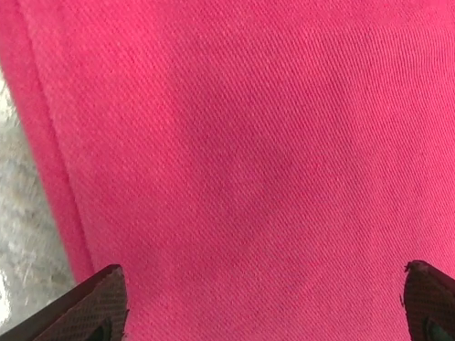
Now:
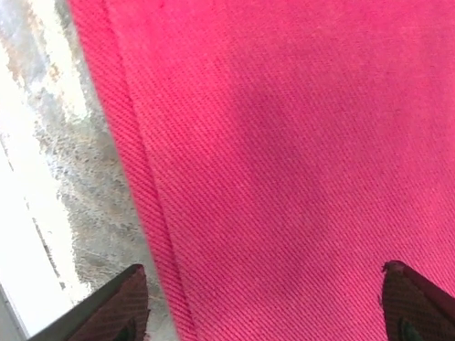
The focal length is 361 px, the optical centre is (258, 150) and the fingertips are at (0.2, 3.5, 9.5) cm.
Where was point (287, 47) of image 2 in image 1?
[198, 43]
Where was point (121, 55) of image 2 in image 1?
[30, 38]
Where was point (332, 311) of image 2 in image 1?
[245, 296]
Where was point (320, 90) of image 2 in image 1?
[230, 83]
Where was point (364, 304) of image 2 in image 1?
[276, 288]
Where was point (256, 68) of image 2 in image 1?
[168, 59]
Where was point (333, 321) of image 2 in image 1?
[247, 305]
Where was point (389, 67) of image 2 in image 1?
[294, 66]
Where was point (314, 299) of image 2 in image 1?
[229, 284]
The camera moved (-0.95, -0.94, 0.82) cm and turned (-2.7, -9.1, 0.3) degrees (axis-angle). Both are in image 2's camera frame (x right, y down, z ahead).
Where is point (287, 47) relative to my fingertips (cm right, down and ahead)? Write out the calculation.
In image 1: (198, 43)
Lens distortion: small
Without the rotation = (198, 43) rotated by (2.7, 9.1, -0.3) degrees = (255, 26)
Shift in x = 255 - 287 = -32 px
Pixels from centre = 255 - 258 = -3 px
Depth = (focal length × move right - pixels from centre × move ahead) / shift = (361 × (-0.95) - (-3) × 0.82) / (-32) = (-342.95 - (-2.46)) / (-32) = -340.49 / (-32) = 10.6 cm
Right of the camera = (x - centre x) × depth / focal length = (287 - 258) × 10.6 / 361 = 0.9 cm
Down from the camera = (y - centre y) × depth / focal length = (47 - 150) × 10.6 / 361 = -3.0 cm
From the fingertips = (right, down, depth) - fingertips = (0.9, -3.0, 10.6) - (0.2, 3.5, 9.5) = (0.7, -6.5, 1.1) cm
Is that point where the fingertips would close? no
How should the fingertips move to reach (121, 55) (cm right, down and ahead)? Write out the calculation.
In image 1: (30, 38)
Lens distortion: small
Without the rotation = (30, 38) rotated by (2.7, 9.1, -0.3) degrees = (100, 30)
Shift in y = 30 - 55 = -25 px
Pixels from centre = 30 - 150 = -120 px
Depth = (focal length × move down - pixels from centre × move ahead) / shift = (361 × (-0.94) - (-120) × 0.82) / (-25) = (-339.34 - (-98.4)) / (-25) = -240.94 / (-25) = 9.6 cm
Right of the camera = (x - centre x) × depth / focal length = (121 - 258) × 9.6 / 361 = -3.6 cm
Down from the camera = (y - centre y) × depth / focal length = (55 - 150) × 9.6 / 361 = -2.5 cm
From the fingertips = (right, down, depth) - fingertips = (-3.6, -2.5, 9.6) - (0.2, 3.5, 9.5) = (-3.8, -6.0, 0.1) cm
Is that point where the fingertips would close? no
